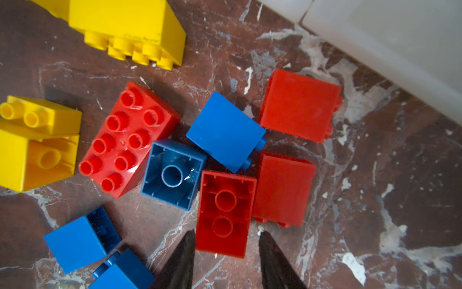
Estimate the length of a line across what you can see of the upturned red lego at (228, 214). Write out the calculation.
Real size ≈ 3.2 cm
Edge pixels: (198, 210), (250, 218)
Apparent size = √((250 − 198)² + (218 − 210)²) = 53 px
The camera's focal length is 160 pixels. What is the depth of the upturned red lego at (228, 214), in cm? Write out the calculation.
Depth = focal length × real size ÷ apparent size = 160 × 3.2 ÷ 53 = 9.7 cm
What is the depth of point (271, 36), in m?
0.104
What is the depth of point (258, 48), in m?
0.106
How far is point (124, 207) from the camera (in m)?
0.128
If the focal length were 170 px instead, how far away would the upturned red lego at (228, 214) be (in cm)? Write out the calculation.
Depth = focal length × real size ÷ apparent size = 170 × 3.2 ÷ 53 = 10.3 cm
